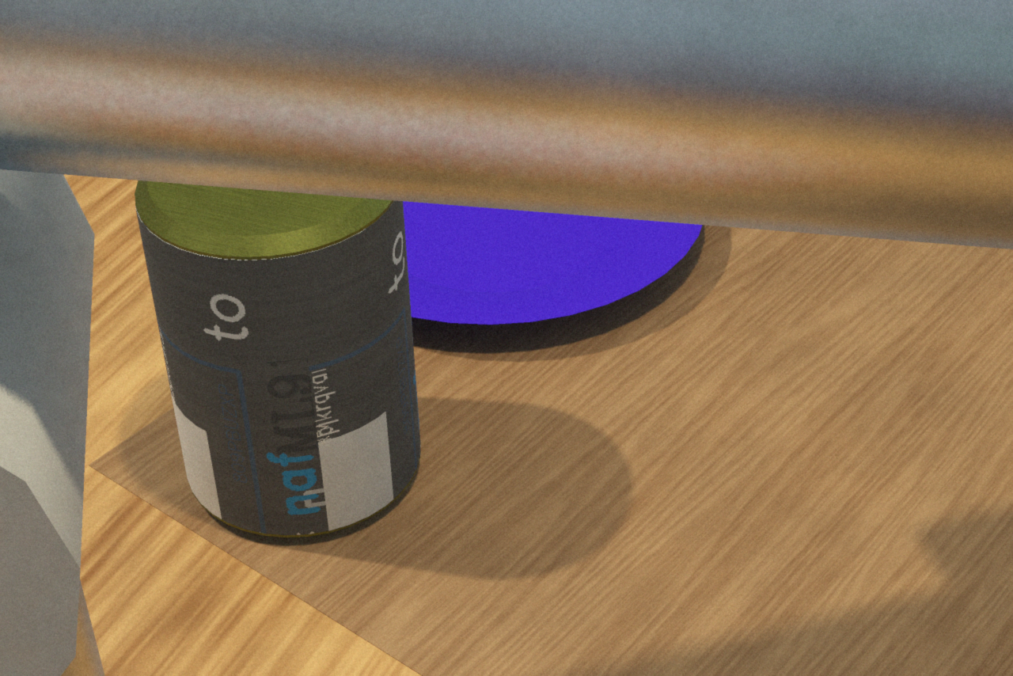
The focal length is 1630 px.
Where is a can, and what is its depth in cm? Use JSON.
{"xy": [285, 351], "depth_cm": 44.7}
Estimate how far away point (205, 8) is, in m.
0.228
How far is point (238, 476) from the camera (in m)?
0.478
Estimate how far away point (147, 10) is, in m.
0.226
